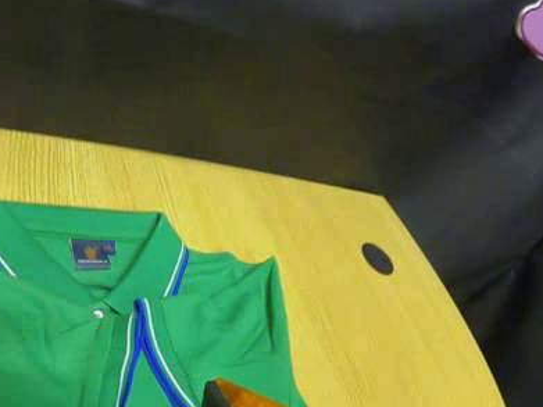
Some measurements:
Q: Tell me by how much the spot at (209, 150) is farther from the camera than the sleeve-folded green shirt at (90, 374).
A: Something like 202mm.
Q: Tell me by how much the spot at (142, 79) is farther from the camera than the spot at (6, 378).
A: Something like 137mm.
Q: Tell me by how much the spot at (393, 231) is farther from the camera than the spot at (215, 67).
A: Something like 243mm.
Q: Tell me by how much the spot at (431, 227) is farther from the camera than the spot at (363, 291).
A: Something like 166mm.
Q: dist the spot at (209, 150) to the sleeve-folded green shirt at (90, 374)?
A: It comes to 277mm.
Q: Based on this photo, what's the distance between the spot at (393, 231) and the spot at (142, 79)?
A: I get 409mm.
